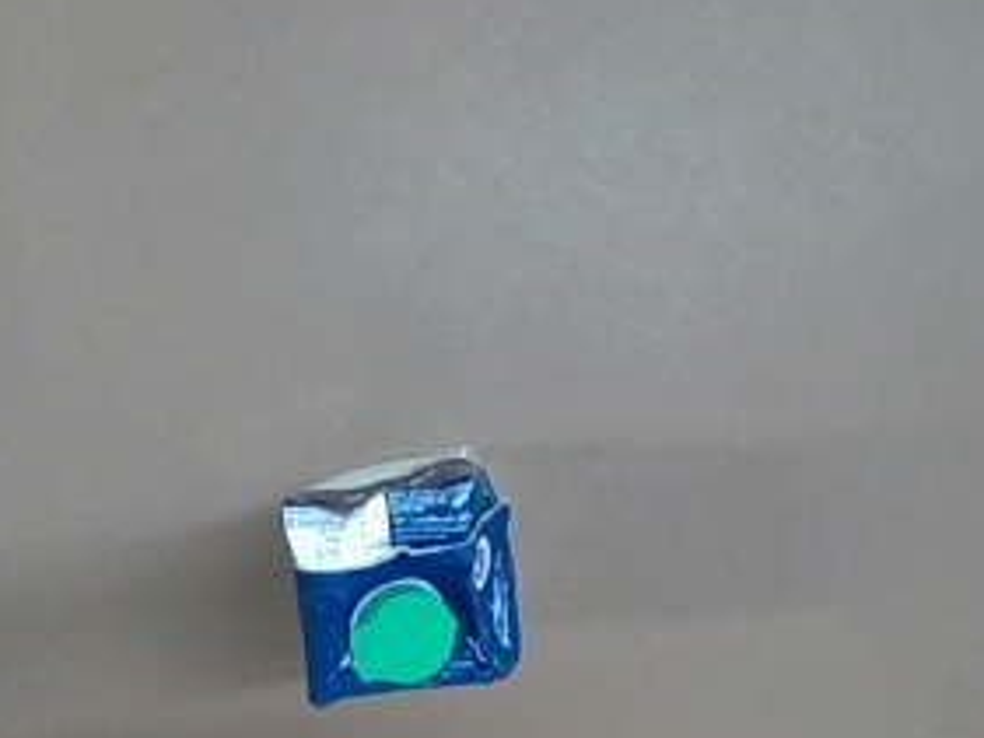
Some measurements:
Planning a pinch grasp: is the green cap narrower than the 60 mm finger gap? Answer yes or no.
Yes.
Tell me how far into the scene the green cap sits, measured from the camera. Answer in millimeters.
425 mm.
